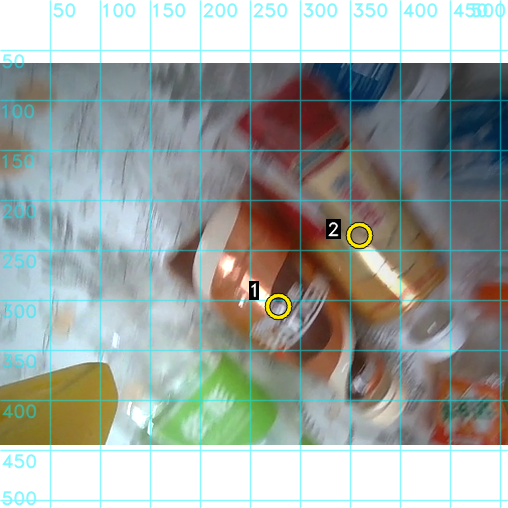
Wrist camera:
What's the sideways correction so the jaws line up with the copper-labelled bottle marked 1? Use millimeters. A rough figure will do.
14 to the left
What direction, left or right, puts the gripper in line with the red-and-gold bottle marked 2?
right
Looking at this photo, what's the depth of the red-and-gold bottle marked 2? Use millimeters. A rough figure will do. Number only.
204
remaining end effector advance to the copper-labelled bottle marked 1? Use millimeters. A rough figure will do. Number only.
91
